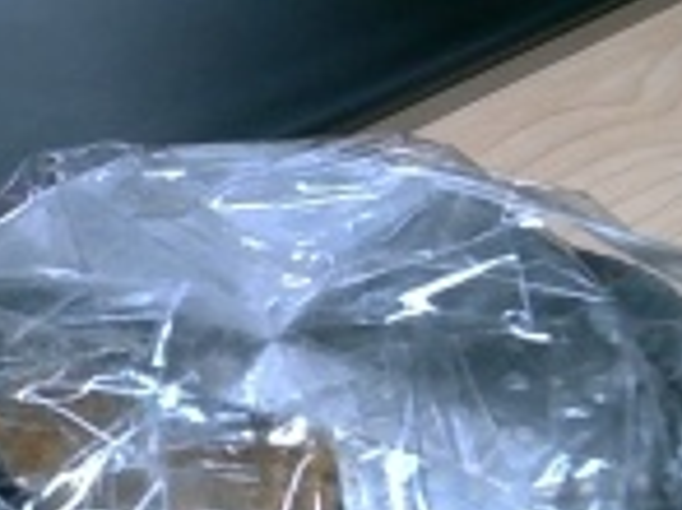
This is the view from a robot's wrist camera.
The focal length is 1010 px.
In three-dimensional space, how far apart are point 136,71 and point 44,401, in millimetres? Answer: ~314 mm
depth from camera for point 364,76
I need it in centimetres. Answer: ~39.0 cm
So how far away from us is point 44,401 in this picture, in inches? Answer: ~3.0 in
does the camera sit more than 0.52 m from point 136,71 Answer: No
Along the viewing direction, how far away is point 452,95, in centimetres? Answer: ~40.7 cm
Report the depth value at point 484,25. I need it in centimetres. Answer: ~43.5 cm
